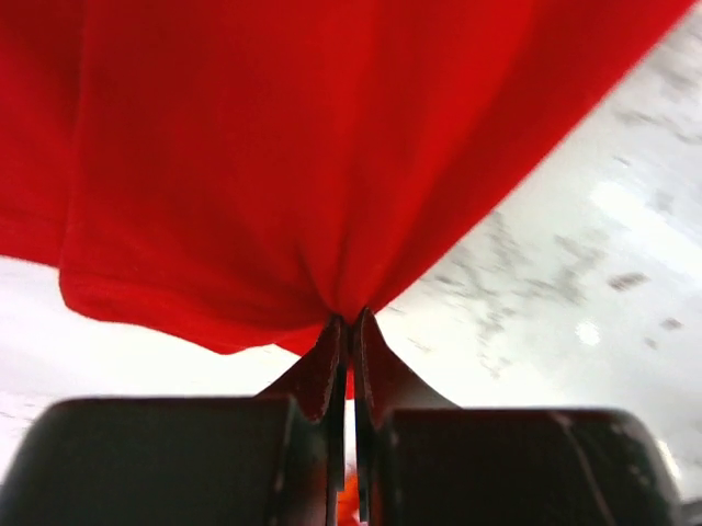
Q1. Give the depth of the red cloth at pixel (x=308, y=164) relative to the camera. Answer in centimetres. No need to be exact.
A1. 11 centimeters

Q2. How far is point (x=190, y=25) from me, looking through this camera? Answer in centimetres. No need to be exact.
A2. 9 centimeters

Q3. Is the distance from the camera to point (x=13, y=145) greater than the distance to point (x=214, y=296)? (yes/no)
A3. no

